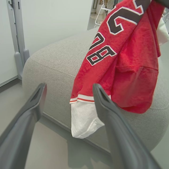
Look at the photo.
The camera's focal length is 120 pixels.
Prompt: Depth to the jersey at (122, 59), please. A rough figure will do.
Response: 22 cm

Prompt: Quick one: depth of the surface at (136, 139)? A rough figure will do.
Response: 7 cm

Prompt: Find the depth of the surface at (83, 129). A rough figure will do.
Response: 28 cm

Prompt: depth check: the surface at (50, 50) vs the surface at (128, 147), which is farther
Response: the surface at (50, 50)

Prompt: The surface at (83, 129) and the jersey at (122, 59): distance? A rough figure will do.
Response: 18 cm

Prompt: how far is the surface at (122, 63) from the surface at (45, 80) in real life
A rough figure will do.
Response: 27 cm

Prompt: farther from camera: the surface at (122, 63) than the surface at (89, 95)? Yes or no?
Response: no

